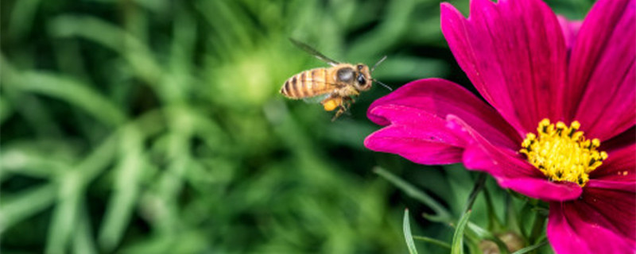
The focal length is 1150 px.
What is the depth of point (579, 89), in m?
0.139
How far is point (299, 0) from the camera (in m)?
0.225
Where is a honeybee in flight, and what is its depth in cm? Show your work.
Position in the image: (330, 82)
Edges: (285, 82), (390, 88)
Apparent span = √((390 - 285)² + (88 - 82)²) = 105 px
Physical span ≈ 1.6 cm
Distance from the camera = focal length × physical span / apparent span = 1150 × 1.6 / 105 = 17.5 cm
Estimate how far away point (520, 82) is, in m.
0.136
